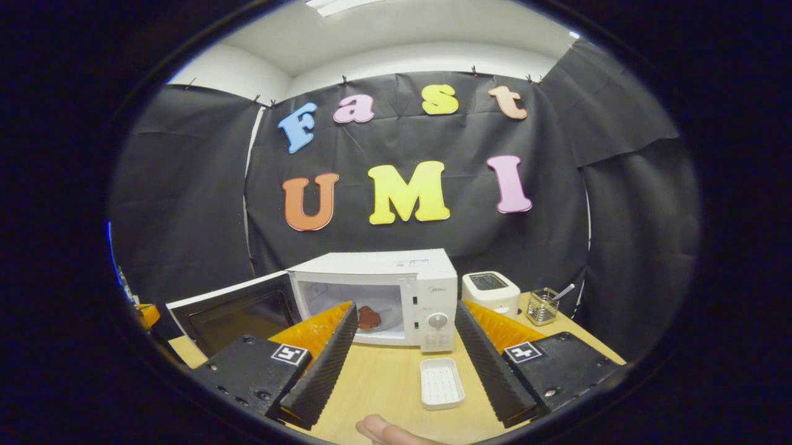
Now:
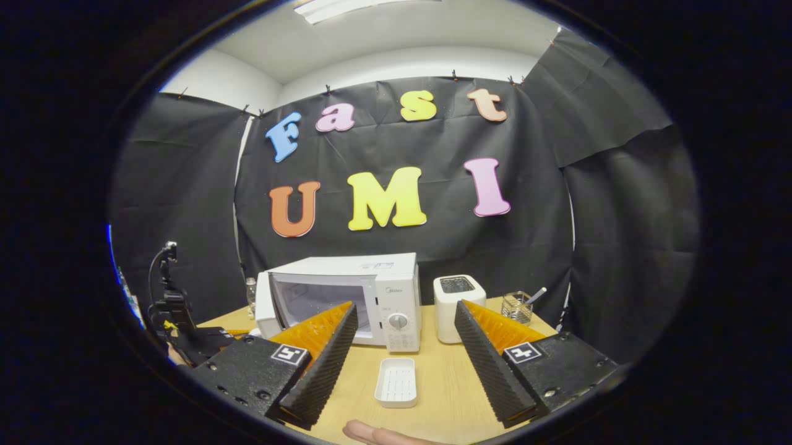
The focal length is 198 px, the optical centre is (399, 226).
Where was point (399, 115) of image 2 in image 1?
[421, 108]
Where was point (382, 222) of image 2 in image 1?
[405, 217]
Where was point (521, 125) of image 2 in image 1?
[541, 123]
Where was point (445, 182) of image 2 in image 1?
[468, 177]
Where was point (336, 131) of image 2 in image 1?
[355, 123]
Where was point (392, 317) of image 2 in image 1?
[433, 317]
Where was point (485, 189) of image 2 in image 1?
[507, 186]
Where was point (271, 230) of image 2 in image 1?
[285, 223]
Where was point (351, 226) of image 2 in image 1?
[372, 220]
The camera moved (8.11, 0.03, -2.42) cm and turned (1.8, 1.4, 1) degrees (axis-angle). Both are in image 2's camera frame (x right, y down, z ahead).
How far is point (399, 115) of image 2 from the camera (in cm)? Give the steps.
In image 1: (421, 108)
Lens distortion: too large to triangulate
Estimated depth ≈ 92.7 cm
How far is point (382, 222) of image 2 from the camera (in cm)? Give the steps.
In image 1: (405, 217)
Lens distortion: small
Without the rotation = (405, 217) rotated by (-1.8, -1.4, -1) degrees = (400, 223)
Shift in x = 400 - 382 = 18 px
Pixels from centre = 400 - 399 = 1 px
Depth = (focal length · move right - pixels from centre · move ahead) / shift = (198 · 8.11 - 1 · (-2.42)) / 18 = (1605.78 - (-2.42)) / 18 = 1608.2 / 18 = 89.3 cm
